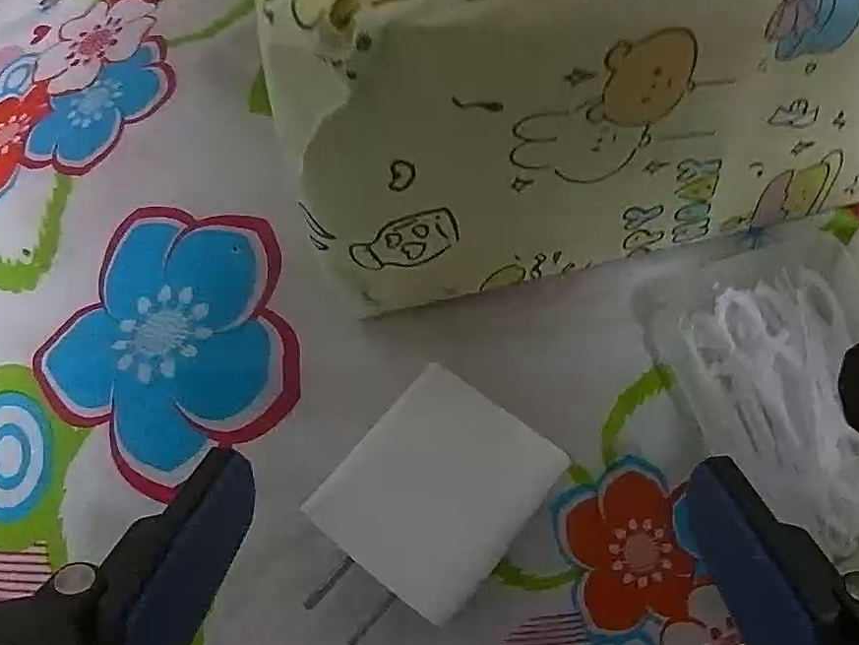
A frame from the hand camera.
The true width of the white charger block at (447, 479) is 0.038 metres.
